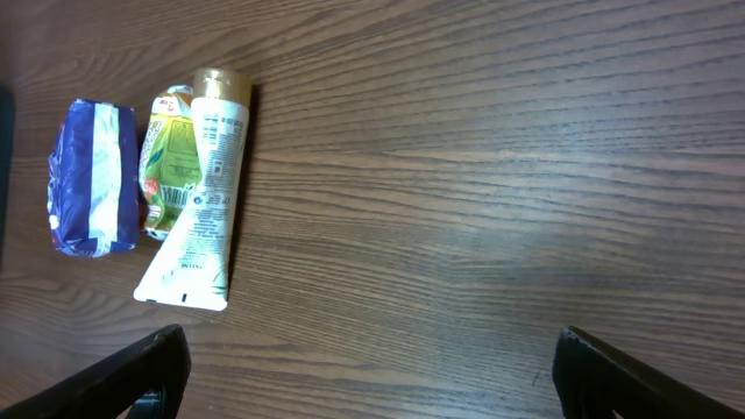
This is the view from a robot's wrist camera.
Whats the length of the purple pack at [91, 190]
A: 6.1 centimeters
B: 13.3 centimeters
B
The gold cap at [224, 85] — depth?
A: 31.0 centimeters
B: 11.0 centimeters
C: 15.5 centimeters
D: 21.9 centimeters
A
